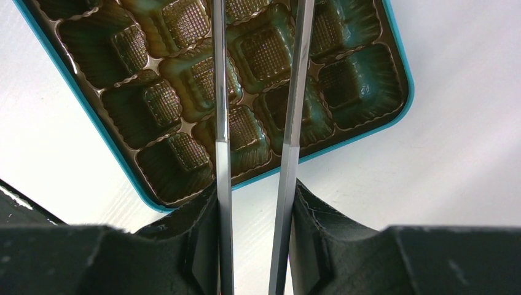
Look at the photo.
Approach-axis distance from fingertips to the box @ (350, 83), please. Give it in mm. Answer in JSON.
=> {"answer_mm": 77}
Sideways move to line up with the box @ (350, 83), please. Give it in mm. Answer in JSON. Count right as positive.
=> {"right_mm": 68}
